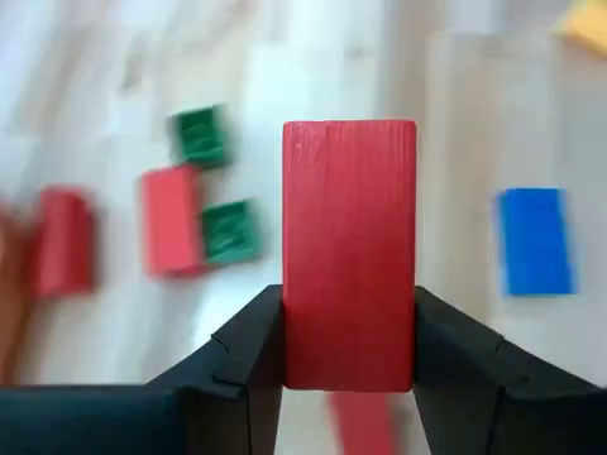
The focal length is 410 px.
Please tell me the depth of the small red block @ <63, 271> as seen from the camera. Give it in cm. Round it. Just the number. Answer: 23
